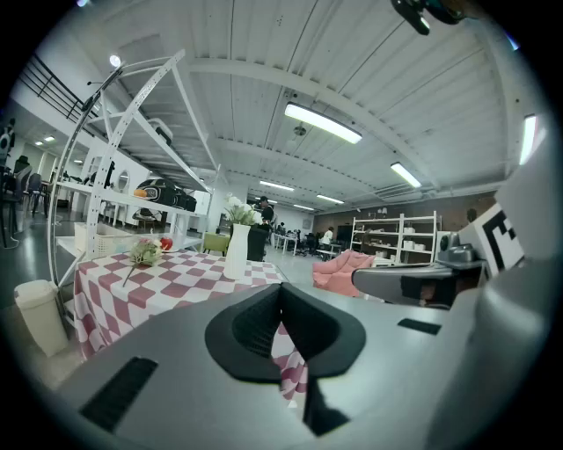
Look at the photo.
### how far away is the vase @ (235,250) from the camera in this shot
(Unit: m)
0.529 m

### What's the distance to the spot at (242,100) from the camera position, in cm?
161.7 cm

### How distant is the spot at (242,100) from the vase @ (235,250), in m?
2.328 m

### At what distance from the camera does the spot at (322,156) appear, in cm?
284.6 cm

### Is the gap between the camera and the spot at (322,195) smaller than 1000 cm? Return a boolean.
true

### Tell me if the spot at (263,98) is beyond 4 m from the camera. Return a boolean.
false

